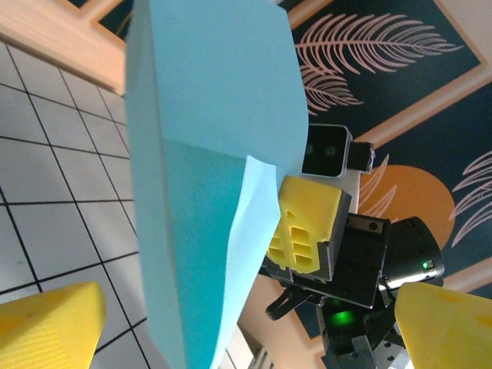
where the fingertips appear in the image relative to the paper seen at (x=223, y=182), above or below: below
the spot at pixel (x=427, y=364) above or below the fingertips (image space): below
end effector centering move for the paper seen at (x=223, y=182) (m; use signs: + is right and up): (-0.008, 0.030)
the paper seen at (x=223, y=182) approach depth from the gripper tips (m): 0.020
